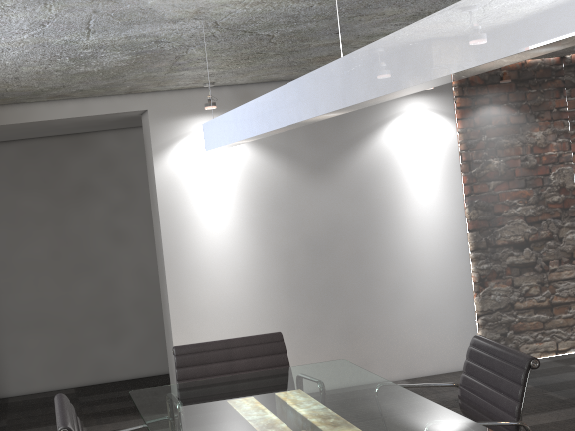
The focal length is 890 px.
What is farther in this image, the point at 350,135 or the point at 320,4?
the point at 350,135

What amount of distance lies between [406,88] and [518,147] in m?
4.13

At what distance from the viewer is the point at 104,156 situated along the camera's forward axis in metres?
7.02

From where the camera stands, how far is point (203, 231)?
19.3 ft

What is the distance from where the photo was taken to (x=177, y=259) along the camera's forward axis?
19.1 feet

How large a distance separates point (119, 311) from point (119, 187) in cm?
101

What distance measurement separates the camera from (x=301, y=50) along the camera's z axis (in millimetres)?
4716

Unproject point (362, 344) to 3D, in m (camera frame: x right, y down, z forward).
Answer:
(0.51, 0.89, 6.20)

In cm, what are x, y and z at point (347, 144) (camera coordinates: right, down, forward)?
(41, -49, 616)

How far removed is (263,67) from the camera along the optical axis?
5211 millimetres

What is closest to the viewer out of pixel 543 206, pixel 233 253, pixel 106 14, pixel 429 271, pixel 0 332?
pixel 106 14

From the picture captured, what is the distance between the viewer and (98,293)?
7.02m

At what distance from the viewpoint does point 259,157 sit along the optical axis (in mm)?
5980

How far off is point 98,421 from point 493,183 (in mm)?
3067

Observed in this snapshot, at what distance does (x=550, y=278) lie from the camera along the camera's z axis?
216 inches

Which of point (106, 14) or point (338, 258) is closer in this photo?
point (106, 14)

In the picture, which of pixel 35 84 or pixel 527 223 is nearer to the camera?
pixel 35 84

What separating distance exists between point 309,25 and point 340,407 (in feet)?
5.84

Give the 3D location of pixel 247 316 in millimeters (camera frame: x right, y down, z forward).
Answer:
(-274, 682, 5967)

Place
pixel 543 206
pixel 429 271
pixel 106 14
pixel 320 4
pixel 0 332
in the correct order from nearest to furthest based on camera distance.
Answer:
1. pixel 106 14
2. pixel 320 4
3. pixel 543 206
4. pixel 429 271
5. pixel 0 332

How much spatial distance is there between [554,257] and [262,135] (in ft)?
10.3

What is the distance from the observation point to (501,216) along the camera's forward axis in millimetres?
5953

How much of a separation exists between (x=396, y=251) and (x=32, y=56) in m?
3.20
